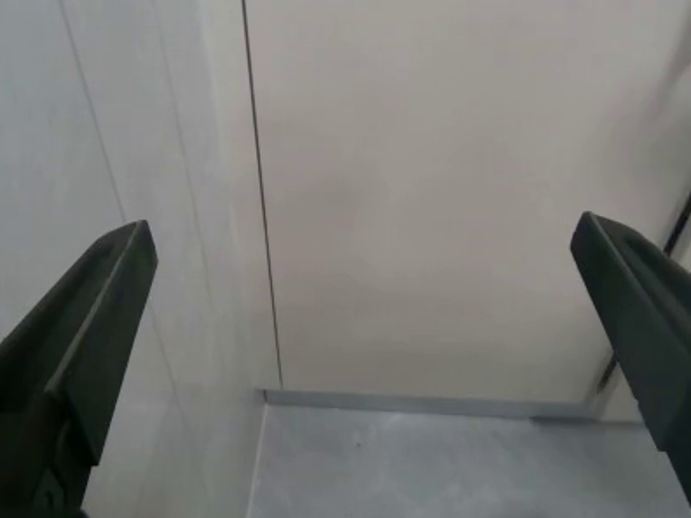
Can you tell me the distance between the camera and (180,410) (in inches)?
16.44

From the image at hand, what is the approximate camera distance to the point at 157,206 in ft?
1.14

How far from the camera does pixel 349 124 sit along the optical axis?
0.50 metres

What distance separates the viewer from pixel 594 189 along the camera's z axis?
0.54m

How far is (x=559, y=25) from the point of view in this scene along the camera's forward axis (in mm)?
442

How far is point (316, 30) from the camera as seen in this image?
44.5 cm

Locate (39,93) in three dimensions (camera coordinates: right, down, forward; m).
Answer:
(-0.117, -0.063, 0.211)

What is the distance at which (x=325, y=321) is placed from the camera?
659 millimetres

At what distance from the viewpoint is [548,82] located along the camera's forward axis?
472mm

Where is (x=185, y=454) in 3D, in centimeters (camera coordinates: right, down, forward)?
(-12.6, 15.4, 43.9)

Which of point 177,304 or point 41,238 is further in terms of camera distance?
point 177,304

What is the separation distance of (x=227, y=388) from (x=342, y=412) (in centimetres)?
28.6

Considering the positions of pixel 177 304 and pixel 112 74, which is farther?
pixel 177 304

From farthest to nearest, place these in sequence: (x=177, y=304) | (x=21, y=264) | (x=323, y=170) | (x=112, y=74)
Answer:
(x=323, y=170) → (x=177, y=304) → (x=112, y=74) → (x=21, y=264)

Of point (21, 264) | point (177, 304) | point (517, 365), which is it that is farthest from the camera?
point (517, 365)

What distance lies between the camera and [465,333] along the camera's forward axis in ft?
2.19

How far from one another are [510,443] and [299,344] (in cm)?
35.1

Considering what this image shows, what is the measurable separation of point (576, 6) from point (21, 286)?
1.391 ft

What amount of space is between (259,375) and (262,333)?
3.16 inches

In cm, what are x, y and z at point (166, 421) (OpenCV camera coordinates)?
(-12.5, 11.3, 38.7)

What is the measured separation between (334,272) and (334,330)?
9.2 centimetres

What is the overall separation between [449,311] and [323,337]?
15.1 centimetres

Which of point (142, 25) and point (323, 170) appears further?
point (323, 170)
